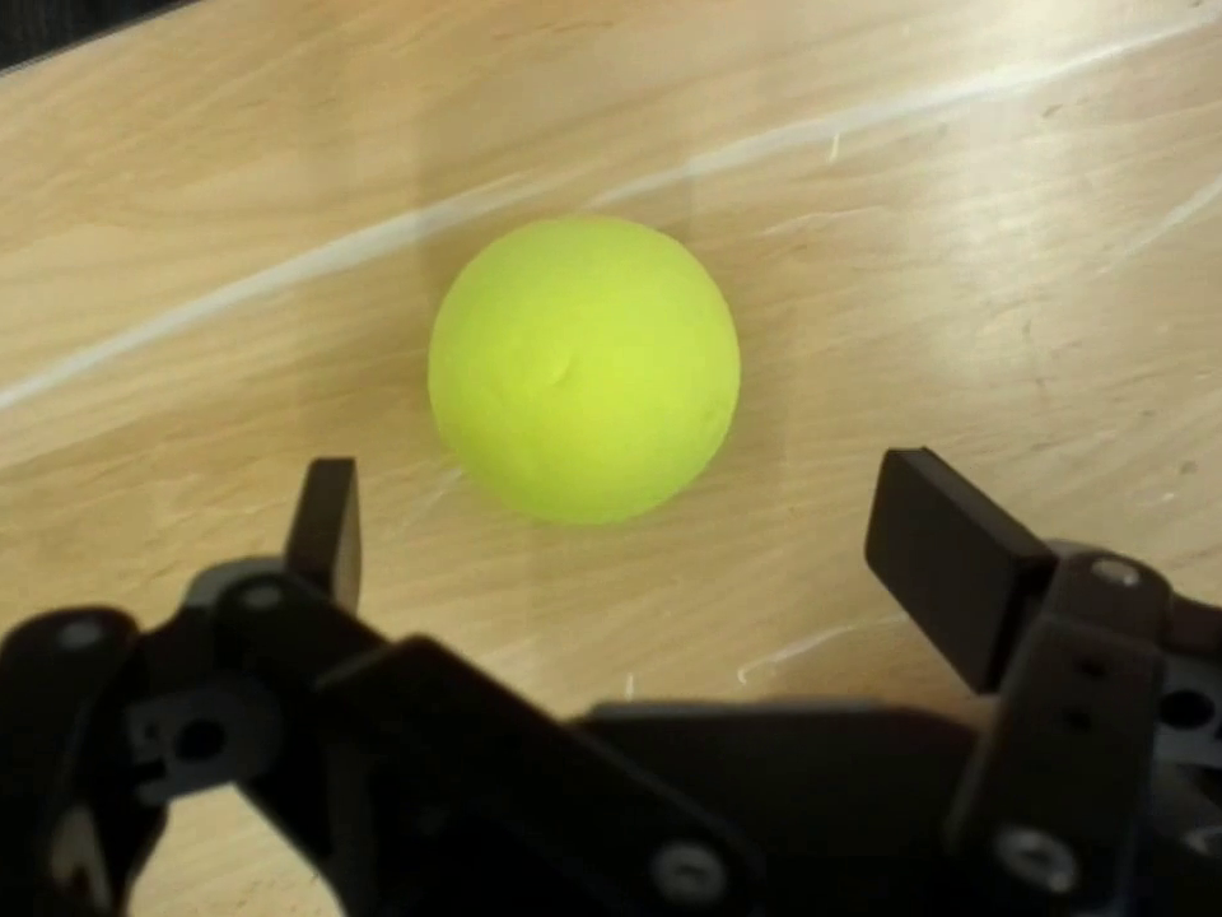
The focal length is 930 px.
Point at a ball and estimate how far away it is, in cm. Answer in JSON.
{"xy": [583, 371], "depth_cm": 16.3}
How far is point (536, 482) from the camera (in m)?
0.171
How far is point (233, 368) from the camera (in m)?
0.210
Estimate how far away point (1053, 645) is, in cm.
9.5
